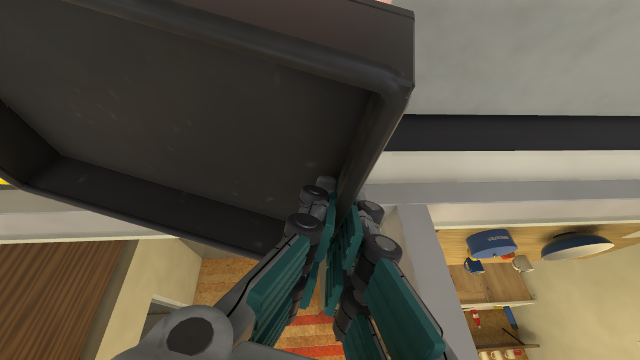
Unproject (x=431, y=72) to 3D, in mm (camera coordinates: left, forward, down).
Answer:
(-193, 417, -186)

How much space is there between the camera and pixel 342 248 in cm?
11.1

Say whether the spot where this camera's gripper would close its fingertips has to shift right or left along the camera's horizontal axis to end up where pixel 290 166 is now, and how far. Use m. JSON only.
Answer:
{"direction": "left", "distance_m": 0.027}

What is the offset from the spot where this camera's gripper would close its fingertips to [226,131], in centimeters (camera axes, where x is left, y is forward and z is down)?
(6.6, 0.7, -5.8)

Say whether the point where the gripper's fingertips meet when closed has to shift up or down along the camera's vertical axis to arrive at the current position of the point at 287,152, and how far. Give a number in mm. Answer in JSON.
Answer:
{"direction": "up", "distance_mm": 45}

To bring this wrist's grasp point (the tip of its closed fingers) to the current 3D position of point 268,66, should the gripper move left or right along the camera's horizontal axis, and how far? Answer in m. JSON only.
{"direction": "left", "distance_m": 0.031}

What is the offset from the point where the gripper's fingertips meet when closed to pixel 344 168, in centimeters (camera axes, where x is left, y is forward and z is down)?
(-0.7, -0.8, -3.4)

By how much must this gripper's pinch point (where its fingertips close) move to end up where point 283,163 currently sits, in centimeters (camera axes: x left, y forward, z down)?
(3.2, 1.9, -3.9)

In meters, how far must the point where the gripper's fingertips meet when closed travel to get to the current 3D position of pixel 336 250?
0.019

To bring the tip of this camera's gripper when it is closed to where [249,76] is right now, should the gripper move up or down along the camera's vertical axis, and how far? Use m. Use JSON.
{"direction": "up", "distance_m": 0.078}

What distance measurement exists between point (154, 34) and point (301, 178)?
0.111 meters

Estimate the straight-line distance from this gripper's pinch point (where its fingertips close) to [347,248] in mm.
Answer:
45

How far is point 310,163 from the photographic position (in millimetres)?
158

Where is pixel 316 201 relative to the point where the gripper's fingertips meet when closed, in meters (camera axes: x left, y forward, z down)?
(0.009, -0.029, -0.017)

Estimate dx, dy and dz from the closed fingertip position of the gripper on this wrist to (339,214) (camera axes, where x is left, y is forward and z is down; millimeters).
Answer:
(-2, -30, -11)

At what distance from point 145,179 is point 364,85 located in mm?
255

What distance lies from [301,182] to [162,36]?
11.2 cm

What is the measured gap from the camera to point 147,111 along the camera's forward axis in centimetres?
15.6

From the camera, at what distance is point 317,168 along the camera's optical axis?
0.161m

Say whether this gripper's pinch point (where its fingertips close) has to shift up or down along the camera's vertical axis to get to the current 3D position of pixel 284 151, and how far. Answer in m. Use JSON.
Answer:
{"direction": "up", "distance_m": 0.046}
